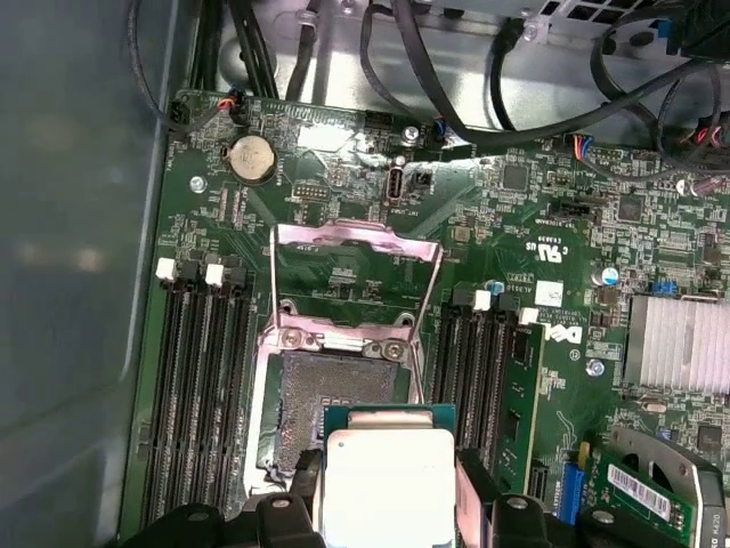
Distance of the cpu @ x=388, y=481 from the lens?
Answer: Approx. 14.7 centimeters
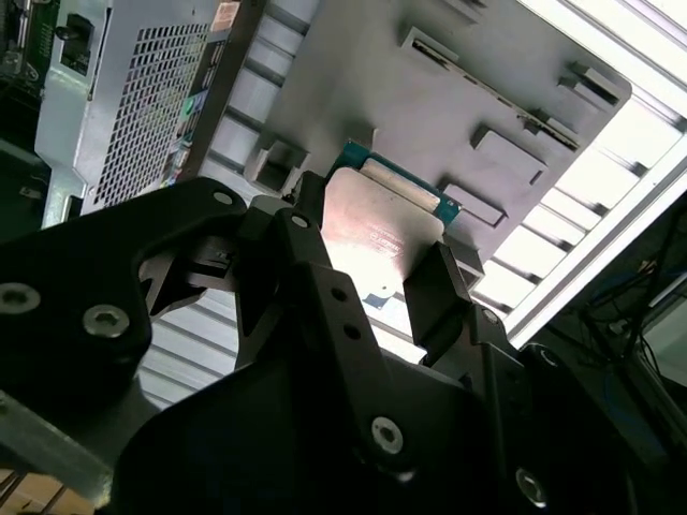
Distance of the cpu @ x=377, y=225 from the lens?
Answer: Approx. 15.2 centimeters
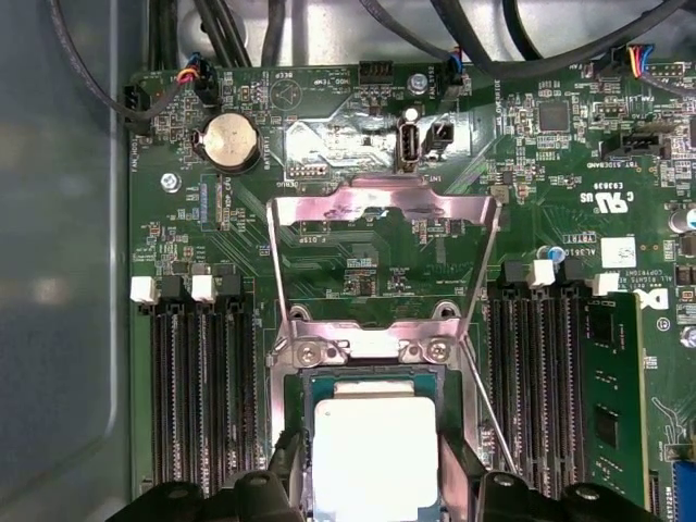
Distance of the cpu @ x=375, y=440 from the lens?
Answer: Approx. 14.4 centimeters
